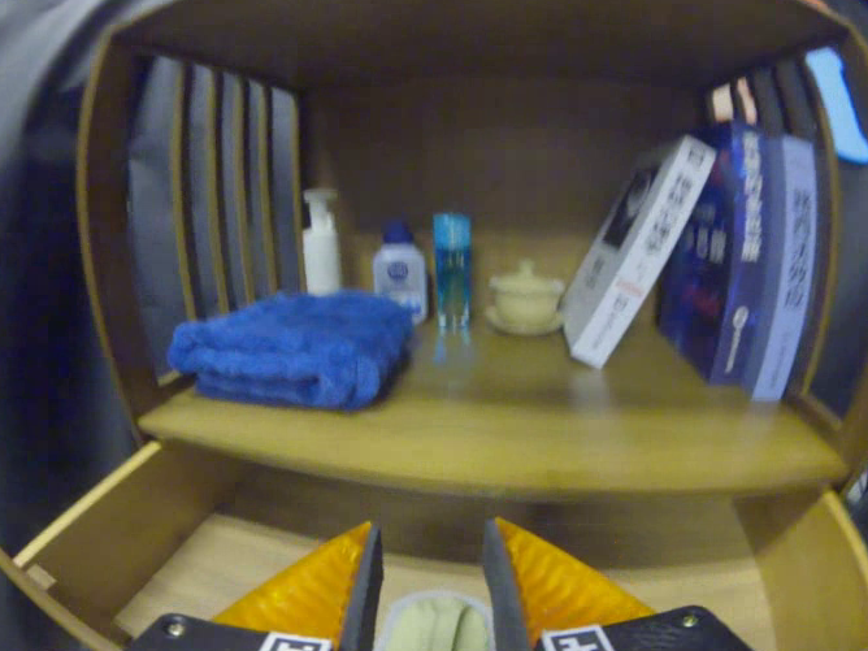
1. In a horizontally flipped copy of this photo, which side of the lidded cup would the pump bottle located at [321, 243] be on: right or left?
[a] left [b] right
b
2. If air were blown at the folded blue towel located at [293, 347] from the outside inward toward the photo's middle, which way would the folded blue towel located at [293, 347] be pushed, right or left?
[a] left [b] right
b
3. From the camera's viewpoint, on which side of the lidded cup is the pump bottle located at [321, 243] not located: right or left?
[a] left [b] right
b
